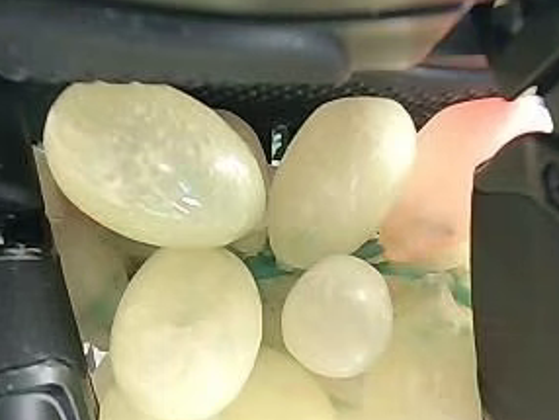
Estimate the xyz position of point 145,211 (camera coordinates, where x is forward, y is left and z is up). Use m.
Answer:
(0.077, 0.017, 0.000)

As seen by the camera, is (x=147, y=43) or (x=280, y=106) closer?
(x=147, y=43)

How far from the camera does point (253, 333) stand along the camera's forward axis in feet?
0.265

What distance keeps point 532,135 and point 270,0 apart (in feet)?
0.094

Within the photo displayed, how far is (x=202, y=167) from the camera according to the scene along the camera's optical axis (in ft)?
0.254

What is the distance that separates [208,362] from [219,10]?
4.2 cm

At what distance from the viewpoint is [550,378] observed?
64mm

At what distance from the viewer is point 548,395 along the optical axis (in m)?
0.065

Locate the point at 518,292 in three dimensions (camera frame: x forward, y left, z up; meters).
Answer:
(0.066, -0.027, -0.009)

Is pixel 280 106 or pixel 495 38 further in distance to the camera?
pixel 280 106

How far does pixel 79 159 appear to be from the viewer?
7.5cm

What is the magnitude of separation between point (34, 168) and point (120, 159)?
1.4 centimetres

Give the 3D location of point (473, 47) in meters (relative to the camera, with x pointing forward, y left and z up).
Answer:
(0.068, -0.021, 0.017)

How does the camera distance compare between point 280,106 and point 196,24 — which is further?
point 280,106

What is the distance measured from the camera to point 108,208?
3.02 inches

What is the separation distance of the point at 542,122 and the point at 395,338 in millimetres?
36

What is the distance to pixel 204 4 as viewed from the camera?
0.057 meters

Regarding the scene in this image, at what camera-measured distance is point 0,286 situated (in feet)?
0.236

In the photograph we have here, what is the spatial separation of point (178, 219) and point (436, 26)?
3.8cm

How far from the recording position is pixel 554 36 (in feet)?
0.187
